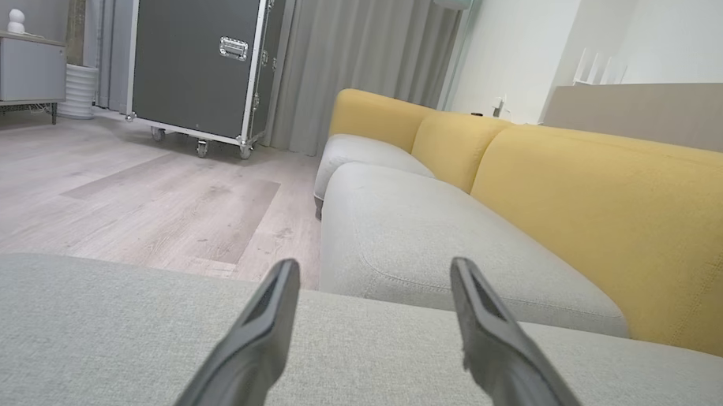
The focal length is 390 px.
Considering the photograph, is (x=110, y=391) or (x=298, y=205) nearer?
(x=110, y=391)

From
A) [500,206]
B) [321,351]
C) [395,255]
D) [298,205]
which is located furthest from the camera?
[298,205]

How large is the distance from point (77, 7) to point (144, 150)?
1160mm

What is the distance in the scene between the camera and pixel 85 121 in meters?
2.734

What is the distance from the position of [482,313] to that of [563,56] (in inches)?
81.58

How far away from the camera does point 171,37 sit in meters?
2.324

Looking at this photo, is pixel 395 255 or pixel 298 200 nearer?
pixel 395 255

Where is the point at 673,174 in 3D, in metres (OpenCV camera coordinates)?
(0.638, -0.060, 0.765)

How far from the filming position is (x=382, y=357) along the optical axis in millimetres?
319

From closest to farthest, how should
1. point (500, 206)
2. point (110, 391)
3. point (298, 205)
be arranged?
point (110, 391) < point (500, 206) < point (298, 205)

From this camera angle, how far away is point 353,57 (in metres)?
3.510

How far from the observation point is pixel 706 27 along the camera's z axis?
138.7cm

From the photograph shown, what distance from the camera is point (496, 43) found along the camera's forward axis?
260.4cm

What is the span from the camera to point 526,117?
199.4 centimetres

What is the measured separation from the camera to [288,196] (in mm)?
2126

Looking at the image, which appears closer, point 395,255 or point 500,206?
point 395,255

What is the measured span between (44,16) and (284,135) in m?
1.821

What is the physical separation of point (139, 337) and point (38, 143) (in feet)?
7.531

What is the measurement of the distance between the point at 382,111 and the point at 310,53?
1097 mm

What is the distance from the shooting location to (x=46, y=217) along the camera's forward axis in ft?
4.042

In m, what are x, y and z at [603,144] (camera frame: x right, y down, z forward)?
(0.648, -0.157, 1.025)

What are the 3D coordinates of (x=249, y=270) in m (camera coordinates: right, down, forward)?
(-0.355, 0.215, 1.211)

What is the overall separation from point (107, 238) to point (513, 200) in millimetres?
1324
